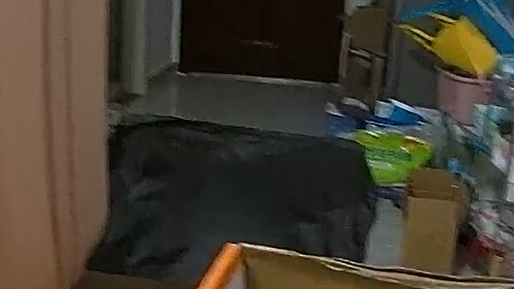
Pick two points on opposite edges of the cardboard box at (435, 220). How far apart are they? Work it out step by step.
Real size ≈ 16.9 cm
Edge pixels: (405, 216), (460, 224)
Size in pixels = √((460 - 405)² + (224 - 216)²) = 56 px
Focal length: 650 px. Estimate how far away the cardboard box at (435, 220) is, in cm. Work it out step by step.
Depth = focal length · real size / size in pixels = 650 · 16.9 / 56 = 196.2 cm
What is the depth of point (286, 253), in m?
0.294
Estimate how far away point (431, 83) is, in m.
2.734
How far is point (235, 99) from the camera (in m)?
4.083
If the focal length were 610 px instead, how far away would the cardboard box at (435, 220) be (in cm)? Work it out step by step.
Depth = focal length · real size / size in pixels = 610 · 16.9 / 56 = 184.1 cm
